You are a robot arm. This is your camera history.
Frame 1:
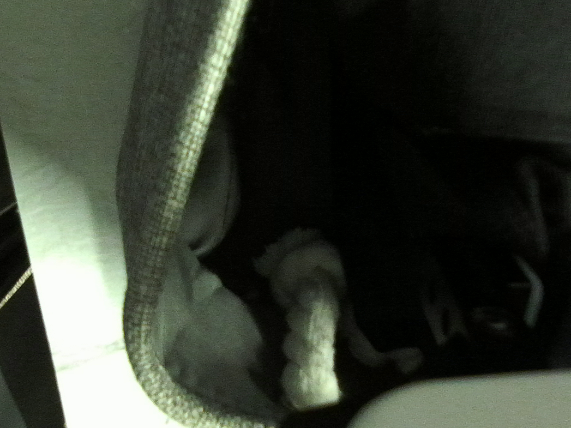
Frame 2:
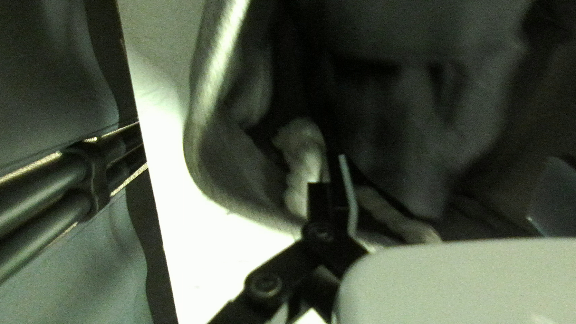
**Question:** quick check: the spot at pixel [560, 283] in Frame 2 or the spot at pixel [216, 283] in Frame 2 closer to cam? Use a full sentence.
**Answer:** For the spot at pixel [560, 283] in Frame 2 versus the spot at pixel [216, 283] in Frame 2, closer to the camera is the spot at pixel [560, 283] in Frame 2.

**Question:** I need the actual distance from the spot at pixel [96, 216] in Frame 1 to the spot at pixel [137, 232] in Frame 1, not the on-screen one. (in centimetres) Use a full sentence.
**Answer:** Measured point to point, the spot at pixel [96, 216] in Frame 1 and the spot at pixel [137, 232] in Frame 1 are 11.4 centimetres apart.

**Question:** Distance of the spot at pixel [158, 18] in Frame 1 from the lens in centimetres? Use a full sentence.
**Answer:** The range from the camera to the spot at pixel [158, 18] in Frame 1 is 14.8 centimetres.

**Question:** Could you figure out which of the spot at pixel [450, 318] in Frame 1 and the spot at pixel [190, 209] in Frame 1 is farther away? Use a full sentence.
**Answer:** Comparing the spot at pixel [190, 209] in Frame 1 and the spot at pixel [450, 318] in Frame 1, the more distant object is the spot at pixel [190, 209] in Frame 1.

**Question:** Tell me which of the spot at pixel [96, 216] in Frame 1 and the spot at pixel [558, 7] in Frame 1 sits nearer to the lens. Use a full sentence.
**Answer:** When the spot at pixel [96, 216] in Frame 1 and the spot at pixel [558, 7] in Frame 1 are compared by distance to the camera, the closer is the spot at pixel [558, 7] in Frame 1.

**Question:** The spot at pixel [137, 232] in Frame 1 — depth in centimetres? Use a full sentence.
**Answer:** From the lens, the spot at pixel [137, 232] in Frame 1 is about 13.2 centimetres away.

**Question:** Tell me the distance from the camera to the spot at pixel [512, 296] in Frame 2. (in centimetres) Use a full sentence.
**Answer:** The z-distance from the camera to the spot at pixel [512, 296] in Frame 2 is 6.4 centimetres.

